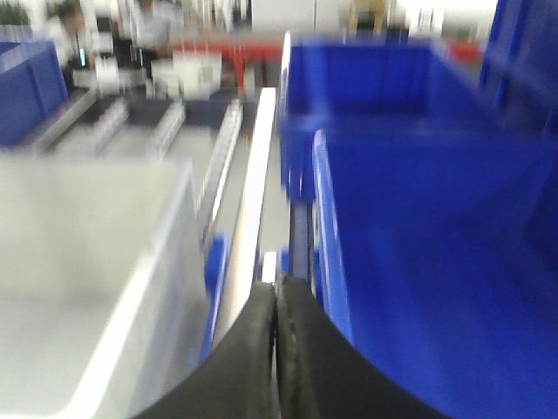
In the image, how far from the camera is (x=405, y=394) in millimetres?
74

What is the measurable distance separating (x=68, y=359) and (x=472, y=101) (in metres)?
0.722

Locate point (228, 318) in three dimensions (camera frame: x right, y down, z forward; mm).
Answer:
(-61, 149, 520)

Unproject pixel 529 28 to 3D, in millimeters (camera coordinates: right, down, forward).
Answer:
(466, -310, 821)

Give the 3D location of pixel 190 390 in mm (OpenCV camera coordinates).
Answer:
(-14, 31, 69)

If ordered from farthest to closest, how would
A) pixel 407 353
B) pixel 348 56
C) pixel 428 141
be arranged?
pixel 348 56 > pixel 428 141 > pixel 407 353

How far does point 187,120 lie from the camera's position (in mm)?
1206

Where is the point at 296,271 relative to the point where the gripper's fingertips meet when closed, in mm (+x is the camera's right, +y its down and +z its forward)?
(24, 82, 506)

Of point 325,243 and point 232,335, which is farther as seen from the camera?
point 325,243

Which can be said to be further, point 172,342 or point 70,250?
point 70,250

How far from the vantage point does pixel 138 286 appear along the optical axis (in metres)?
0.309

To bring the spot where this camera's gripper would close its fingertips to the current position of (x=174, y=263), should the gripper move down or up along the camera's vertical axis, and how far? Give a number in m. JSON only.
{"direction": "down", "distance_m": 0.033}

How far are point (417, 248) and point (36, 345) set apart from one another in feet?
1.735

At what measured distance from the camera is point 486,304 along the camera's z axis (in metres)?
0.579

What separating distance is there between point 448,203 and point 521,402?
295mm

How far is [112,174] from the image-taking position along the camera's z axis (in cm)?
45.5

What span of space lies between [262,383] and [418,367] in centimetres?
48.2

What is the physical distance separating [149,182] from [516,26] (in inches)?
30.69

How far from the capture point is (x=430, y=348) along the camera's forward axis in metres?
0.518

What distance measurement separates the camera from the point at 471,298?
0.588m

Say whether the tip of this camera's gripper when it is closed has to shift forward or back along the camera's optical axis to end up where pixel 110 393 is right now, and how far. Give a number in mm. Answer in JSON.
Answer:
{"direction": "forward", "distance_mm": 132}

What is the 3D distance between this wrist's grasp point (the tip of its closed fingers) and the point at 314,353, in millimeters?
37

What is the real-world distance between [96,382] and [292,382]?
198 mm

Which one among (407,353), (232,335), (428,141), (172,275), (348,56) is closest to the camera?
(232,335)

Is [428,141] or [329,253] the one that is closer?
[329,253]

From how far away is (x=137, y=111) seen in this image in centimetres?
120.1

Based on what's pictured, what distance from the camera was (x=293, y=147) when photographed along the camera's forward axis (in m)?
0.694
